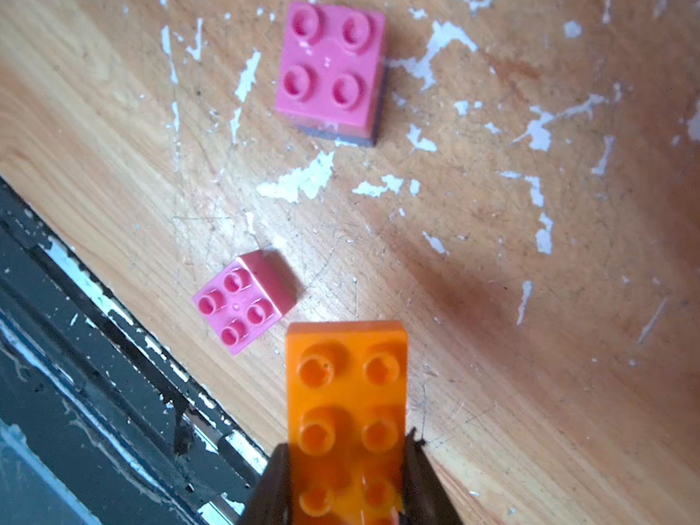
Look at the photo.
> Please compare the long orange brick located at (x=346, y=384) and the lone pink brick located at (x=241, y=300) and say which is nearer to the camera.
The long orange brick.
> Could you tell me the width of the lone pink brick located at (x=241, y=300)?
~1.4in.
